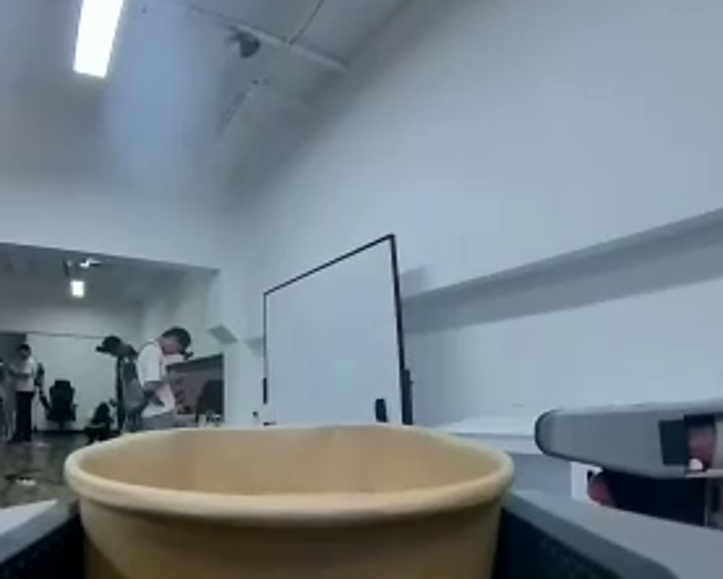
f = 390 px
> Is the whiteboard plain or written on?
Plain, no visible writing
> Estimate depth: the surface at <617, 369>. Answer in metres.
1.27 m
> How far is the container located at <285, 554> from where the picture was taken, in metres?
0.06 m
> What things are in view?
A tan tub, a whiteboard, people, a chair, ceiling lights and grey gripper parts
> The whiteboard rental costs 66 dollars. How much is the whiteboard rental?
66 dollars
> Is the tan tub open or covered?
The tan tub is open at the top.
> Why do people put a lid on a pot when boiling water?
A lid traps heat, so the water boils faster.
